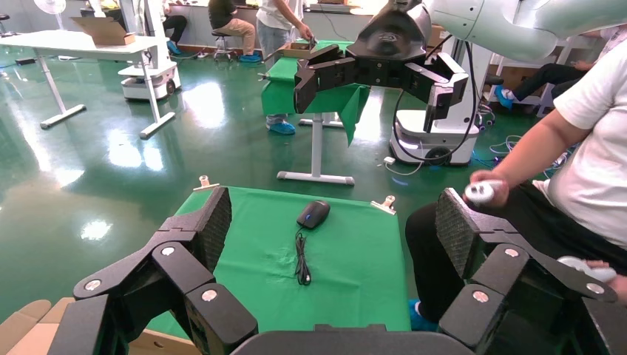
From the camera, how far is point (97, 330)? Roughly 76 mm.
Estimate how far from the lens point (173, 247) is. Its depth is about 106 mm.
If you stretched a string from point (173, 247) straight to point (81, 319), how long would it be? Roughly 32 mm.
How far is point (359, 224) from me, looking through this camera? Roughly 838 mm from the viewpoint.
